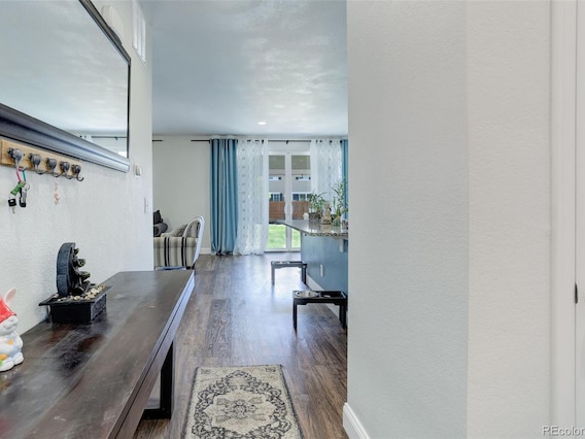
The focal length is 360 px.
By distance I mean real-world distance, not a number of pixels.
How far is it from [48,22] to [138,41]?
1.26 meters

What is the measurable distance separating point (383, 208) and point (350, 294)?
0.54 m

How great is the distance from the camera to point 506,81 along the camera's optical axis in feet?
2.92

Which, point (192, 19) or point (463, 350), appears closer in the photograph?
point (463, 350)

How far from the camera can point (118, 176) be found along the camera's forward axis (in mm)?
1986

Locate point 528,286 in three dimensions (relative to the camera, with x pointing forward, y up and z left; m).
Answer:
(0.92, -0.17, -0.59)

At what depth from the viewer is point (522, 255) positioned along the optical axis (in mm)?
909

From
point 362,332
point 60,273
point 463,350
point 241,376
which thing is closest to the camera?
point 463,350

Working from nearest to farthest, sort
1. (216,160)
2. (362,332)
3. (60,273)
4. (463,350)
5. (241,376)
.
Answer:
1. (463,350)
2. (60,273)
3. (362,332)
4. (241,376)
5. (216,160)

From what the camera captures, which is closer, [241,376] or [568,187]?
[568,187]

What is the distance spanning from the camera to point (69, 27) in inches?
53.2

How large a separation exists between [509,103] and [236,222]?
688cm

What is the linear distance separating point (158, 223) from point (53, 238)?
5973 mm

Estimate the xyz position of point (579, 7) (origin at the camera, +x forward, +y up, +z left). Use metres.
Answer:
(0.91, 0.52, -0.70)

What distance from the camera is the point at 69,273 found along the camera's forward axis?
117cm

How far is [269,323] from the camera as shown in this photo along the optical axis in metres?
3.25

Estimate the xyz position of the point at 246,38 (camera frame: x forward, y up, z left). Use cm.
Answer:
(320, 161, 41)

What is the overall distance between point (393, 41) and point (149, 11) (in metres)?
2.24

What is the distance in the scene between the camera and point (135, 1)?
233 centimetres

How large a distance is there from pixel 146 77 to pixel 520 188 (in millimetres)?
2614

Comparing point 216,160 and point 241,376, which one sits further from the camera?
point 216,160

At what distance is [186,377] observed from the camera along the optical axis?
7.12ft

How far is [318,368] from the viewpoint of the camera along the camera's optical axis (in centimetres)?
236
